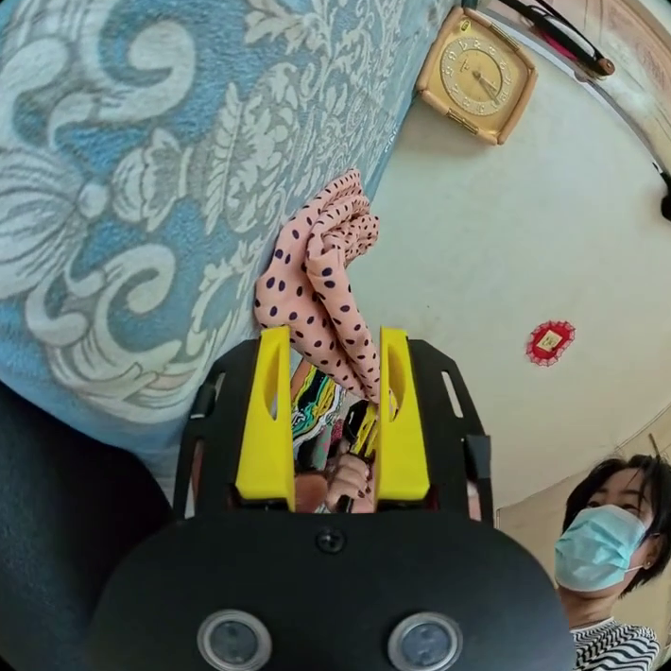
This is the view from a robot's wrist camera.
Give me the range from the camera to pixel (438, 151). 866 mm.
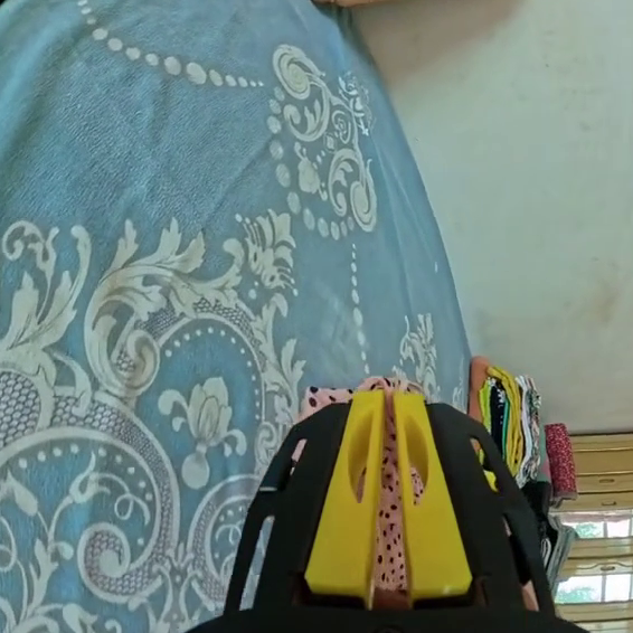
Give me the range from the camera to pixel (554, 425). 1300 mm.
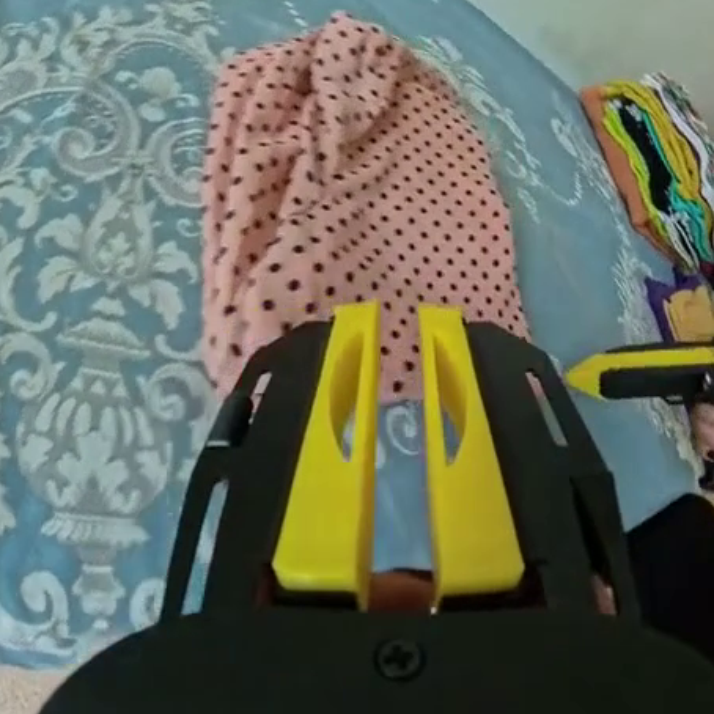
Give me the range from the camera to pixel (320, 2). 501 mm.
